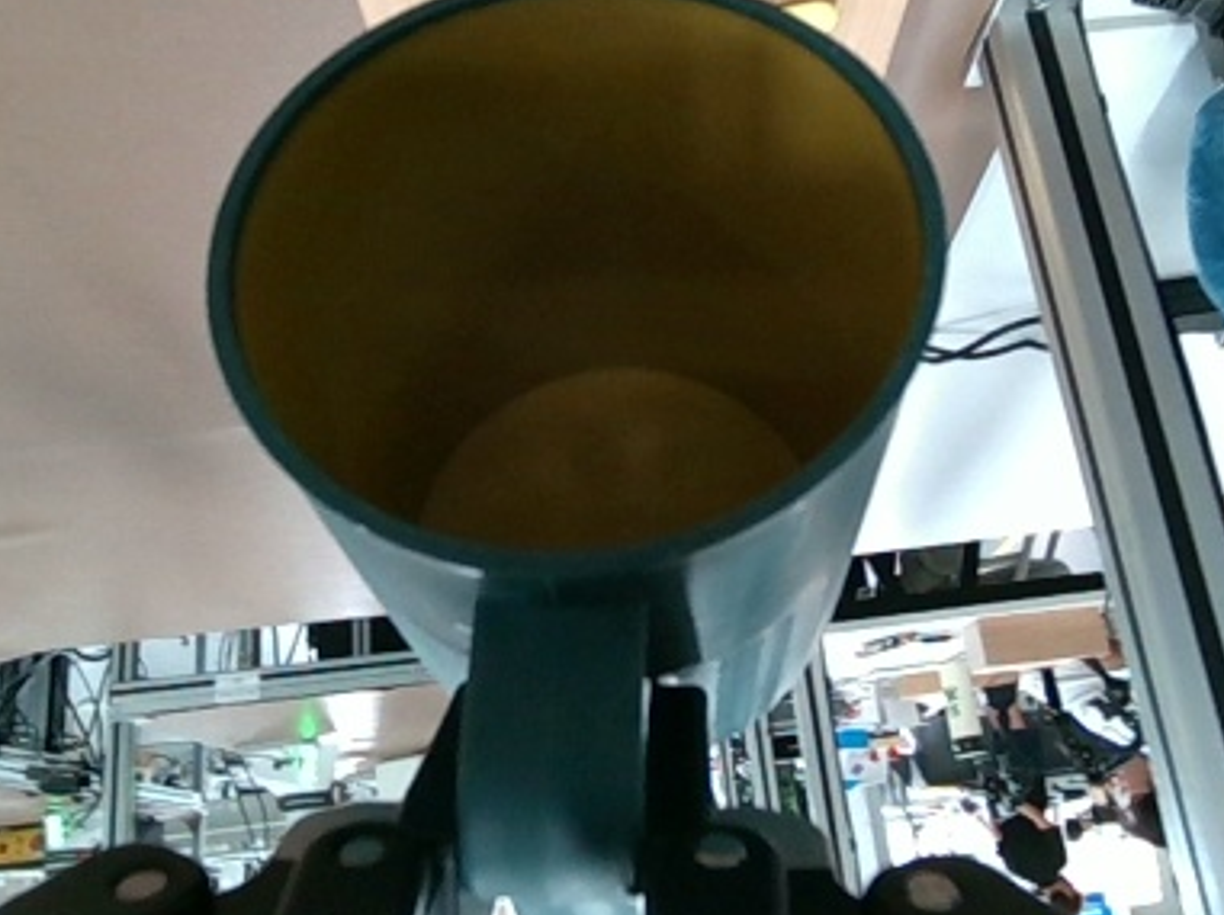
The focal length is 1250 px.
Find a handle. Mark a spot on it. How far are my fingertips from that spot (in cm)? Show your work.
Where the fingertips would meet: at (574, 802), depth ~ 16.4 cm
Handle: at (554, 695), depth ~ 11.8 cm
Forward = object depth - fingertip depth = 11.8 - 16.4 = -4.6 cm
Right of the fingertips ~ 0.1 cm
Down from the fingertips ~ -2.8 cm
Total distance = sqrt(forward**2 + right**2 + down**2) = sqrt((-4.6)**2 + 0.1**2 + (-2.8)**2) = 5.4 cm
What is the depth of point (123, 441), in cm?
98.9
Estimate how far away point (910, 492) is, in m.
1.456
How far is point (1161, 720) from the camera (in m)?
0.476
